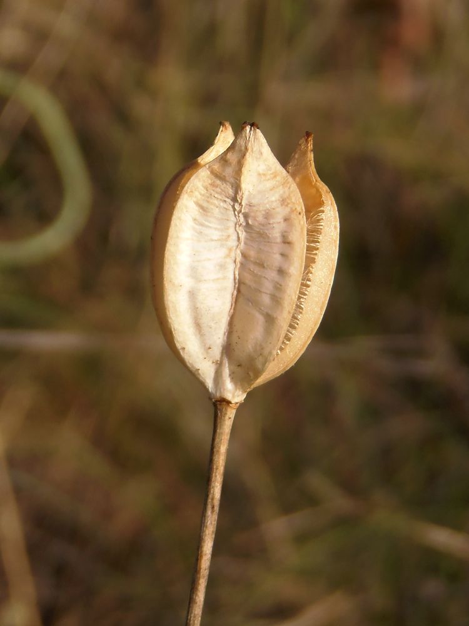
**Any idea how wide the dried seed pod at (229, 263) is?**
About 2.1 centimeters.

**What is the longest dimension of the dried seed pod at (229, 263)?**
Probably 3.9 centimeters.

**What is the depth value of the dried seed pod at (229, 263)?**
Its depth is about 15.4 centimeters.

